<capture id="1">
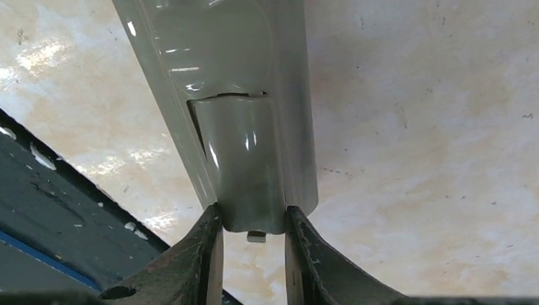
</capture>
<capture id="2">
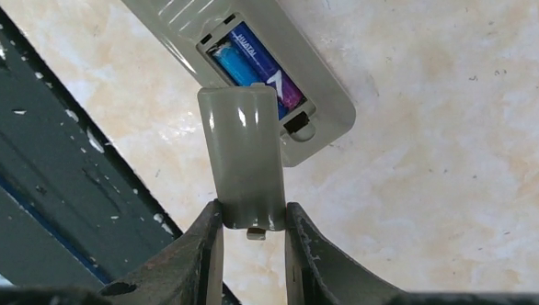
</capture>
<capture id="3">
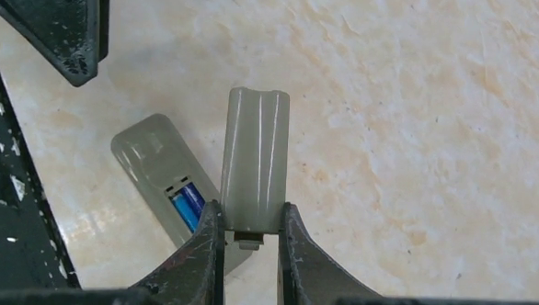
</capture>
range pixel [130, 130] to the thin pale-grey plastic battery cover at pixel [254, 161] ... 18 cm
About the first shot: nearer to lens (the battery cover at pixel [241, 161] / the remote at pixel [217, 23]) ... the remote
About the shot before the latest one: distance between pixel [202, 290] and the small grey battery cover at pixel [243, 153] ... 5 cm
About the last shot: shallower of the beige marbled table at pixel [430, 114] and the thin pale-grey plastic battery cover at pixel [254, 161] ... the thin pale-grey plastic battery cover
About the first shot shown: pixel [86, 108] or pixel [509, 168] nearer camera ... pixel [86, 108]
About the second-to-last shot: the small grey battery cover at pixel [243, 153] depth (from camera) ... 13 cm
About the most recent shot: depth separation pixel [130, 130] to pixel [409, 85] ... 11 cm
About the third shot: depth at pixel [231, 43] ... 36 cm
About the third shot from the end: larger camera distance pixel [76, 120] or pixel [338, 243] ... pixel [338, 243]
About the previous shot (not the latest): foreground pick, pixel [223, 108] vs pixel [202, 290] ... pixel [202, 290]
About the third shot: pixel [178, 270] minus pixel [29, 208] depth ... -19 cm
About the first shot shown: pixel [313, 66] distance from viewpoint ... 14 cm
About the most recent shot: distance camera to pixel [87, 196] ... 29 cm
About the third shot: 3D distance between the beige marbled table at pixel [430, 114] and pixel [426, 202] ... 9 cm
